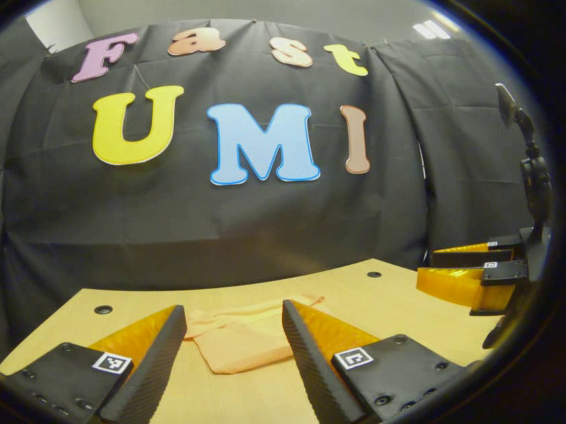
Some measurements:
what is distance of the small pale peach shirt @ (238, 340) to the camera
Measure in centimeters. 36.6 cm
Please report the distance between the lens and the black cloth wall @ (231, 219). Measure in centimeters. 67.3 cm
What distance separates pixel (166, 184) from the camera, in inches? 23.8 in
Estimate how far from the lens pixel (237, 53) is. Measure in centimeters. 66.6 cm
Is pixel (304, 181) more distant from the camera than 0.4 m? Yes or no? yes
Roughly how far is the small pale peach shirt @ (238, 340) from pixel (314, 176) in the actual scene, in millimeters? 637 mm
